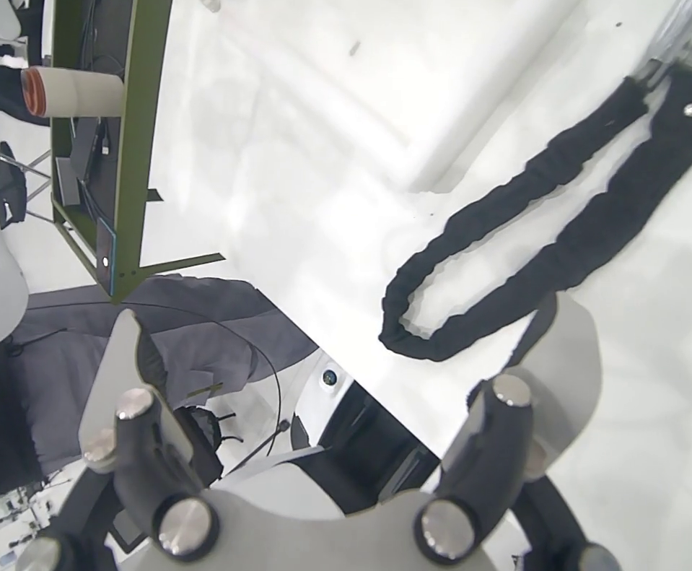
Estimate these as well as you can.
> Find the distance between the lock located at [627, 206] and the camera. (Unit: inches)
about 8.4 inches
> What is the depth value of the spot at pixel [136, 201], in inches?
about 24.9 inches
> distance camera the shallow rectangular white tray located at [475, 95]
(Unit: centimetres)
about 21.8 centimetres
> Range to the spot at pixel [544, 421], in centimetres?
about 7.5 centimetres
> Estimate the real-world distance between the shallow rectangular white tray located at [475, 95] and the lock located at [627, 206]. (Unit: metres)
about 0.114 metres
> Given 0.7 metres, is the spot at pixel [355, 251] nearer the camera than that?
yes
